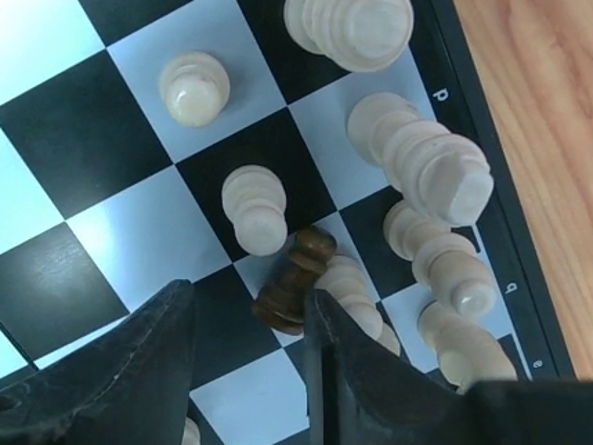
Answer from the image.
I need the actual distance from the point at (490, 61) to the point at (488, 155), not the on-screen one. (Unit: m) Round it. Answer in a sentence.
It comes to 0.03 m.
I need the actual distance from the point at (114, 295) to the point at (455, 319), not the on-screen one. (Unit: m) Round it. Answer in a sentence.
It comes to 0.09 m.
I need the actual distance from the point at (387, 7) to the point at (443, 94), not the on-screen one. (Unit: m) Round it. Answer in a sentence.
It comes to 0.06 m.
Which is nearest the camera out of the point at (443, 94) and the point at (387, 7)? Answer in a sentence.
The point at (387, 7) is nearer.
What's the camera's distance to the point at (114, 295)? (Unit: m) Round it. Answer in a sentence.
I'd estimate 0.16 m.
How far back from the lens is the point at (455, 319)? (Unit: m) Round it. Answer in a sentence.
The camera is 0.17 m from the point at (455, 319).
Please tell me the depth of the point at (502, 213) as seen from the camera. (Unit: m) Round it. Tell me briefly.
Maybe 0.17 m.
